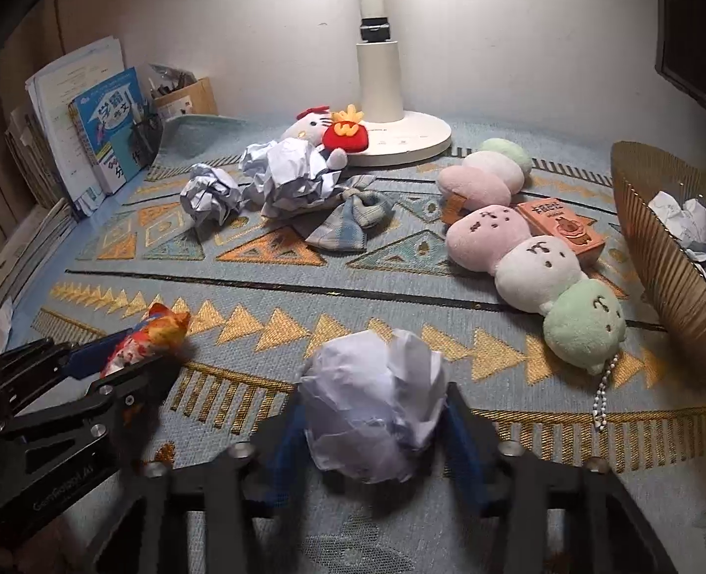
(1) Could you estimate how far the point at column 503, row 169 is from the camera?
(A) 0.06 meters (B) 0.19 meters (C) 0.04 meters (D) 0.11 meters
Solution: (B)
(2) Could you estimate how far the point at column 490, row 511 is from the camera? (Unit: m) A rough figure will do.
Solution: 0.05 meters
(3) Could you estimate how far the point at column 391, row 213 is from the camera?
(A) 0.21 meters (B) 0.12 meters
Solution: (A)
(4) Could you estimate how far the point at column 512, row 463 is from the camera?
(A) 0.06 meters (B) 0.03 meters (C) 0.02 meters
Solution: (A)
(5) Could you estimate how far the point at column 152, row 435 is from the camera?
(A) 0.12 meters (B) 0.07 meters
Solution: (A)
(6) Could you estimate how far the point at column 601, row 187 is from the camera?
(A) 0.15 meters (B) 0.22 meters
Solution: (B)
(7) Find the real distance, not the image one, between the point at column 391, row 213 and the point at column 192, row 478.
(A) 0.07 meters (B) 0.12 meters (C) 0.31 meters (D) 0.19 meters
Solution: (D)
